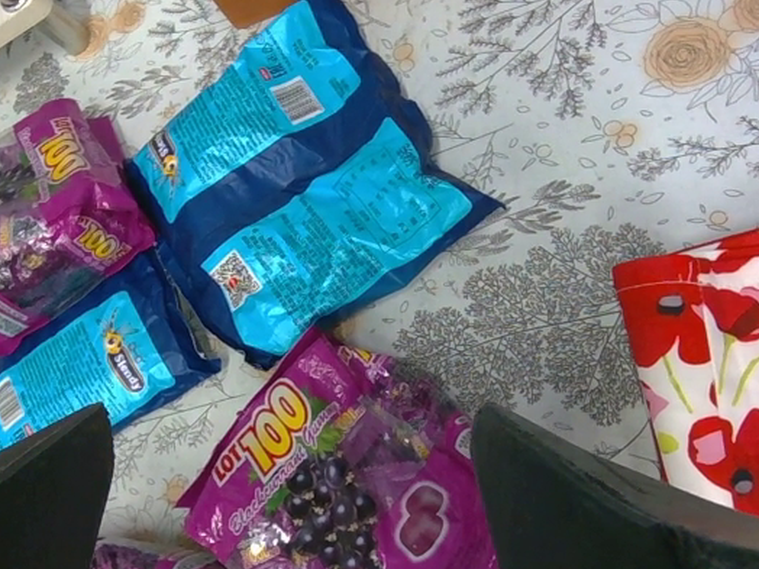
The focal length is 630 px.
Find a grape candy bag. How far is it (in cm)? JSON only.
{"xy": [25, 225], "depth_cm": 37.5}
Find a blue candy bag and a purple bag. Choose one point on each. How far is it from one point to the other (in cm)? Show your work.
Blue candy bag: pixel (110, 355), depth ≈ 40.5 cm
Purple bag: pixel (332, 497), depth ≈ 31.1 cm
Offset across the image ≈ 15.3 cm
Depth offset = 40.5 - 31.1 = 9.4 cm
Total distance = √(offset across the image² + depth offset²) = √(15.3² + 9.4²) = 18.0 cm
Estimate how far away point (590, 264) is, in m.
0.33
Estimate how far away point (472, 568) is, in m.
0.28
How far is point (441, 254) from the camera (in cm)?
36.7
